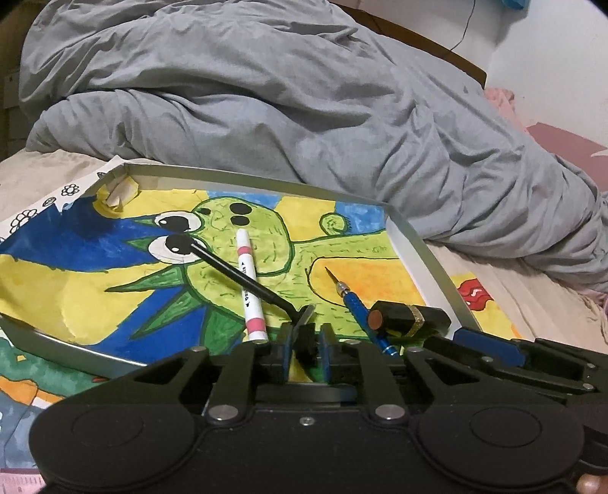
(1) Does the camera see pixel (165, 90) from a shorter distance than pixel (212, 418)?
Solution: Nope
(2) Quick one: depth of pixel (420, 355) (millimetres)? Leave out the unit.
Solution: 89
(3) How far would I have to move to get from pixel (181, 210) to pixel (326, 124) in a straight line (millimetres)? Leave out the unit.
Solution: 227
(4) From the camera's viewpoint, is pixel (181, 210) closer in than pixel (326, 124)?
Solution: Yep
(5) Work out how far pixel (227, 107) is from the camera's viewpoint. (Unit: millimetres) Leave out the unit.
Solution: 334
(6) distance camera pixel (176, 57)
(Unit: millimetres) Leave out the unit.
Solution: 315
